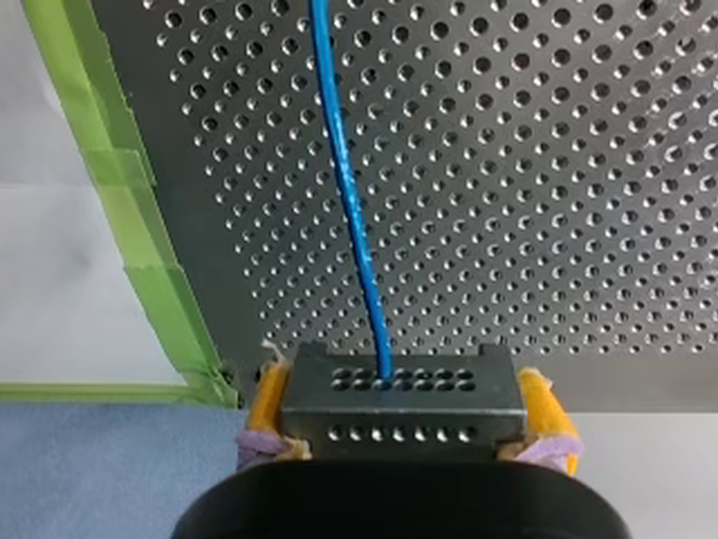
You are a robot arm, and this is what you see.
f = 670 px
Relative to the camera, the spot at pixel (57,25) sits at a depth of 0.384 metres.
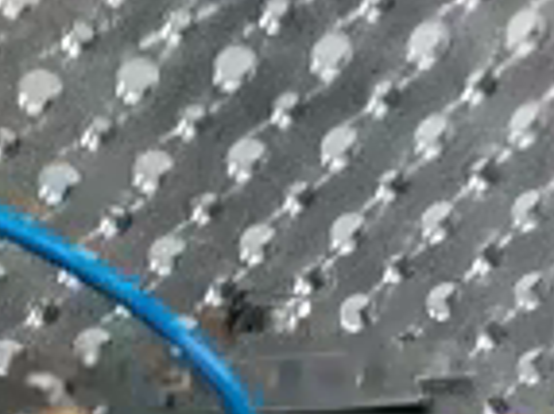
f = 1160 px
Relative to the camera, the spot at pixel (385,203) sits at a depth of 0.253 metres.
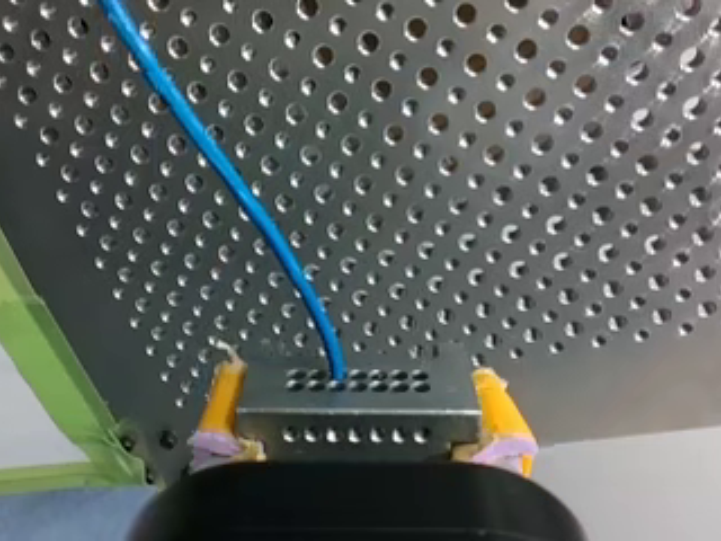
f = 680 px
Relative to the camera, the spot at pixel (43,255) sits at a depth of 0.363 metres.
